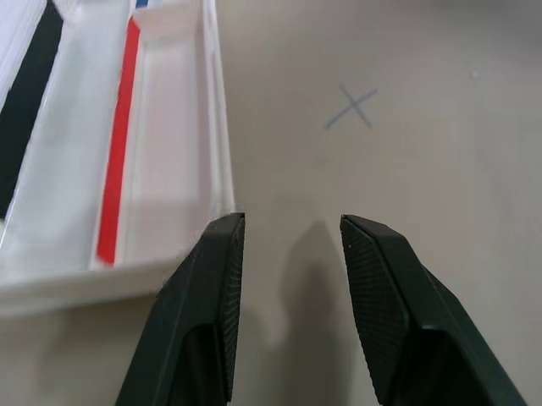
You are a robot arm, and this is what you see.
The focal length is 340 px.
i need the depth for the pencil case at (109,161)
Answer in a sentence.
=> From the lens, the pencil case at (109,161) is about 134 millimetres away.
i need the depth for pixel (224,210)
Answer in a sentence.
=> From the lens, pixel (224,210) is about 126 millimetres away.
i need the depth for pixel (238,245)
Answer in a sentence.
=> From the lens, pixel (238,245) is about 83 millimetres away.
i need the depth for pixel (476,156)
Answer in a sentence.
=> From the lens, pixel (476,156) is about 141 millimetres away.
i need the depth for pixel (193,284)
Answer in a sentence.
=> From the lens, pixel (193,284) is about 65 millimetres away.
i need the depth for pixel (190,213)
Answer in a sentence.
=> From the lens, pixel (190,213) is about 128 millimetres away.
